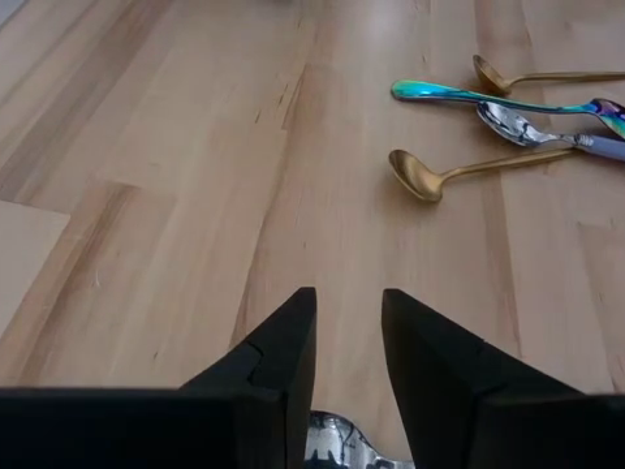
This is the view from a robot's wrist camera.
Starting at the silver spoon at pixel (512, 125) in the picture, which direction, left or right, leads horizontally to the teal-handled iridescent spoon at pixel (616, 116)? Answer: right
Would it be a mistake to describe the teal-handled iridescent spoon at pixel (616, 116) as being to the right of the teal handle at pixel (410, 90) in this photo? Answer: no
After img = np.fliplr(img), which side of the silver spoon at pixel (512, 125) is the teal handle on, left or right? Answer: right
Suppose two copies of the gold spoon at pixel (498, 85) slid sideways at the same speed in opposite directions. Which way, right or left, is the one that exits the photo first going? Answer: right
